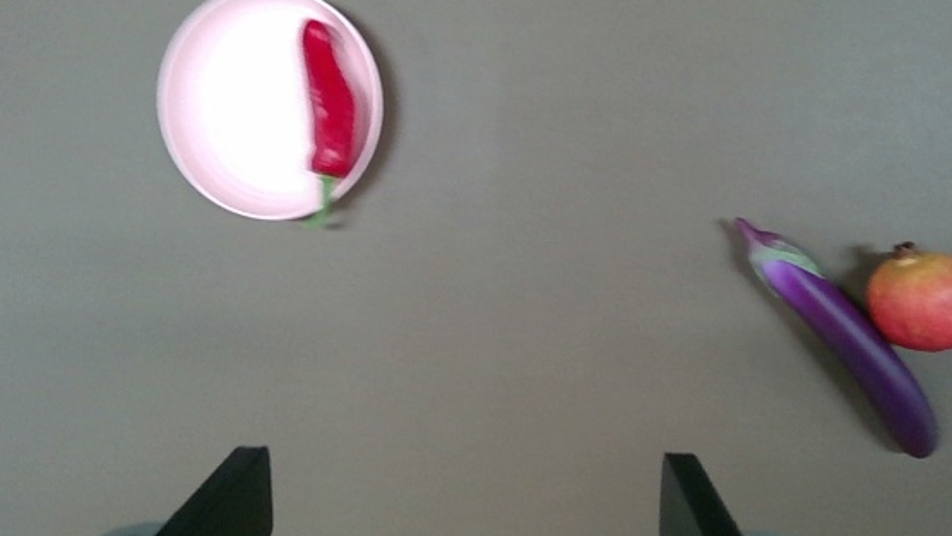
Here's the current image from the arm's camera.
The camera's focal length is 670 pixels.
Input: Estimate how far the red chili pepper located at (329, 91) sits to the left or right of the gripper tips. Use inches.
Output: My estimate is 5.4 inches left.
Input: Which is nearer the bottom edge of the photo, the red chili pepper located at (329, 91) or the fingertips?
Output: The fingertips are nearer the bottom of the photo than the red chili pepper located at (329, 91).
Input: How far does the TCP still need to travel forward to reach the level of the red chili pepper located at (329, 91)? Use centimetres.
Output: Around 39.4 centimetres forward.
